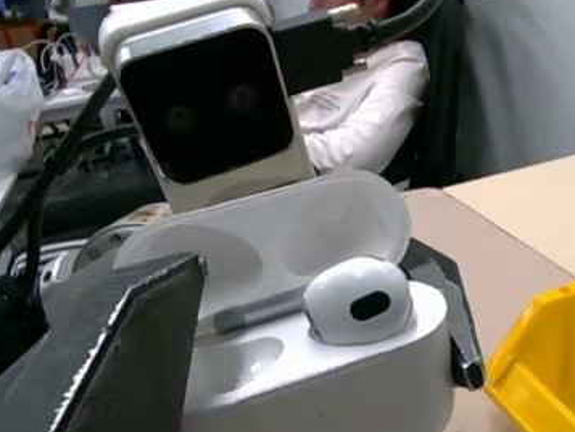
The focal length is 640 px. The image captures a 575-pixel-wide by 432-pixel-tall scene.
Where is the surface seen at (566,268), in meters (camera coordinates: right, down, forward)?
(0.237, 0.044, 0.516)

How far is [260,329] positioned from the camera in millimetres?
141

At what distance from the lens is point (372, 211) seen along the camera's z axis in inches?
6.33

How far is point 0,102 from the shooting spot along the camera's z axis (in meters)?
1.279

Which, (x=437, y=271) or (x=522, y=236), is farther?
(x=522, y=236)

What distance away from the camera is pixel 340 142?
113.0 cm

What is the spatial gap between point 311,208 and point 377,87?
40.51 inches

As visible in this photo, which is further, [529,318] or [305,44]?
[529,318]

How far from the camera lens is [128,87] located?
16.4cm

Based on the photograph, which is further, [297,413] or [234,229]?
[234,229]

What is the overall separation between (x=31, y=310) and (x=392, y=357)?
8.05 inches

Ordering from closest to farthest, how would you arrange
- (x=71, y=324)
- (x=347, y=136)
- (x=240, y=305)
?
(x=71, y=324) → (x=240, y=305) → (x=347, y=136)

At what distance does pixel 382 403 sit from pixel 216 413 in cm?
3.0

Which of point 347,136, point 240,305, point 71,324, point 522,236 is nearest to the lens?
point 71,324

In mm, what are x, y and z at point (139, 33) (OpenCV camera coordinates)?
(-36, -46, 167)

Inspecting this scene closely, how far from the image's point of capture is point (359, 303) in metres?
0.120

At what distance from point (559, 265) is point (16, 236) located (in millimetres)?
429

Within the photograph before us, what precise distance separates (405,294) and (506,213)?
22.28 inches

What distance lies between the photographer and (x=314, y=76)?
7.33 inches

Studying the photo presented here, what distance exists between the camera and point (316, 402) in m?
0.113

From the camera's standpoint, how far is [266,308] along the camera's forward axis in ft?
0.496

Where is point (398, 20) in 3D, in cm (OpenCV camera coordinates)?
(3.4, -5.9, 19.1)
